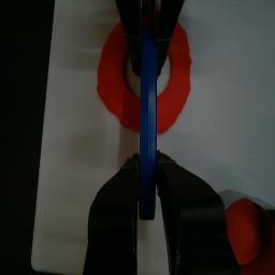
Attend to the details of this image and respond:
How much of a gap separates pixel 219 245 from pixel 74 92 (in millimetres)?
193

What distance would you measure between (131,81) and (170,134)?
0.066 meters

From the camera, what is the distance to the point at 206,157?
0.187 m

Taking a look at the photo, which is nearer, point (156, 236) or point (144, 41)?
point (144, 41)

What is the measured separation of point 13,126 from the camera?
21.0 cm

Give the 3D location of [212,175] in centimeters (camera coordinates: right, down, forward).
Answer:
(8.2, 3.1, 18.4)

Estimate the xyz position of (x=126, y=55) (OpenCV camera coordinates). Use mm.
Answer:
(-13, -75, 203)

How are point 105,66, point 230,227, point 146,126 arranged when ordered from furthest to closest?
point 105,66 > point 230,227 > point 146,126

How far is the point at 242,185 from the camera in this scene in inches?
7.13

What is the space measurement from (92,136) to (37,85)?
9.1cm

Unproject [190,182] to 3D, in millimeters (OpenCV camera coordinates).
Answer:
(28, 17, 89)

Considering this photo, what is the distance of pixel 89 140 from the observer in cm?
19.9

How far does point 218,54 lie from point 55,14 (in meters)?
0.215

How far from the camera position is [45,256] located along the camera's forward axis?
188 millimetres

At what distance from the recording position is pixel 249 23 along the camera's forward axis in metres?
0.206

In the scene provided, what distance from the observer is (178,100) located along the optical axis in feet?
0.636

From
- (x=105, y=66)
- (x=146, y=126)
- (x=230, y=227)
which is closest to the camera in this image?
(x=146, y=126)

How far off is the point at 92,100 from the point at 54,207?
0.104 m

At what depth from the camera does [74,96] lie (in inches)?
8.16

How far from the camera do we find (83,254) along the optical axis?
0.609 ft

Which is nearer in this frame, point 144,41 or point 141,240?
point 144,41

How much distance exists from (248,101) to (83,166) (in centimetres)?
20.0

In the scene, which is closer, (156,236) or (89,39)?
(156,236)
